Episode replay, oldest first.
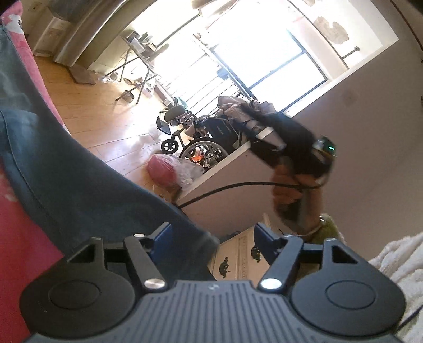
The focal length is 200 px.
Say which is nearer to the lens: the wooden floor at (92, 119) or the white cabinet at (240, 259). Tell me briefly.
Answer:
Going with the white cabinet.
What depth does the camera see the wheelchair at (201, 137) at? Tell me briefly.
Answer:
It's about 181 cm away.
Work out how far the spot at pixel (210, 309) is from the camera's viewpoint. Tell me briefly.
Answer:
Somewhere near 5 cm.
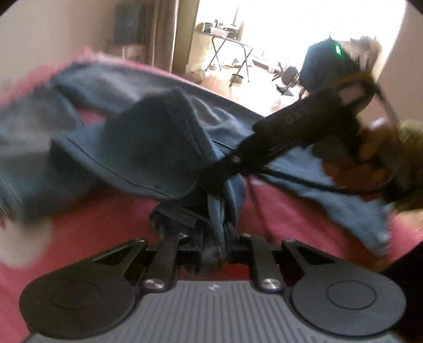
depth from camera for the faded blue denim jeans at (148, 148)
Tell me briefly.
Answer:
19 cm or so.
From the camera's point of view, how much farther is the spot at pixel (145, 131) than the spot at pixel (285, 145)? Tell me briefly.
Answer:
The spot at pixel (145, 131) sits 5 cm further back.
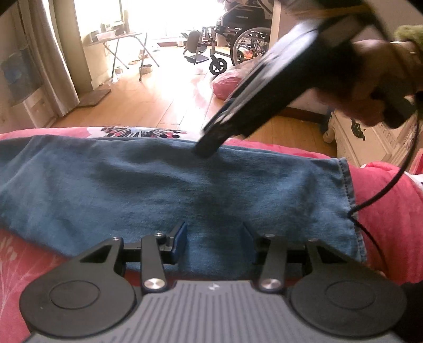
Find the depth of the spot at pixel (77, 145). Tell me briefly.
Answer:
24 cm, roughly.
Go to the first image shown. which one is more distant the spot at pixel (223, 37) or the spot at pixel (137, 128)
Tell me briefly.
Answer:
The spot at pixel (223, 37) lies farther out.
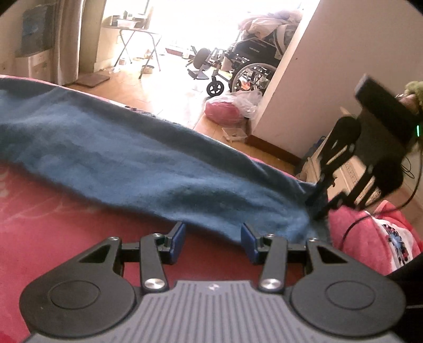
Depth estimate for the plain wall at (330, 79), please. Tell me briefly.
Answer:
I'd say 87 cm.
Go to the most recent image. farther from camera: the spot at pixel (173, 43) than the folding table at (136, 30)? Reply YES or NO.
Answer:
YES
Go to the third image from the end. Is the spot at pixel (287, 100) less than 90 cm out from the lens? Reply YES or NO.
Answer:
NO
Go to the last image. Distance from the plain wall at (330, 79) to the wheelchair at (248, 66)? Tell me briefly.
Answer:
About 66 cm, straight-line.
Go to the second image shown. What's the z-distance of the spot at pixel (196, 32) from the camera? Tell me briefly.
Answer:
Somewhere near 136 cm.
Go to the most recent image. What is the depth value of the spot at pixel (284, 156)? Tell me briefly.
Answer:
I'd say 129 cm.
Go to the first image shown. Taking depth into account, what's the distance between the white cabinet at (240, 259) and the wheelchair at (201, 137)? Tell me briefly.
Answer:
I'd say 120 cm.
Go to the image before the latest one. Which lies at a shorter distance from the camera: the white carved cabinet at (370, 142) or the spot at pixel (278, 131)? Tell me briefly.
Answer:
The white carved cabinet at (370, 142), by the look of it.
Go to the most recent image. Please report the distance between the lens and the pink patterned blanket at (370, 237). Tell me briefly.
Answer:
About 29 cm from the camera.
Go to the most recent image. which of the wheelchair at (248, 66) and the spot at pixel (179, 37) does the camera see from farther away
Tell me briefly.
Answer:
The spot at pixel (179, 37), it's more distant.
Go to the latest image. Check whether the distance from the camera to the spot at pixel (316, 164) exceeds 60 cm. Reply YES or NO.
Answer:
YES
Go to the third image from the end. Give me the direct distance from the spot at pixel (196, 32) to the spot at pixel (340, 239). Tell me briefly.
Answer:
Best guess: 182 cm.
